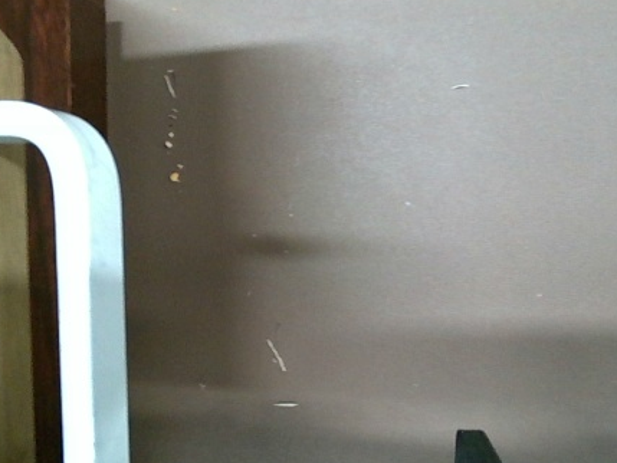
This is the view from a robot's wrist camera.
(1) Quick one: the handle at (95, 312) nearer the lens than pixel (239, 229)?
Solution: Yes
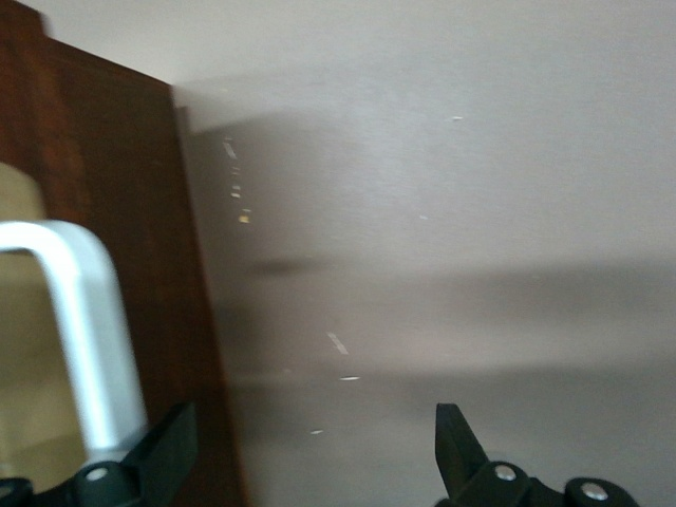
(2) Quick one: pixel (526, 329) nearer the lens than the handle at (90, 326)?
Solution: No
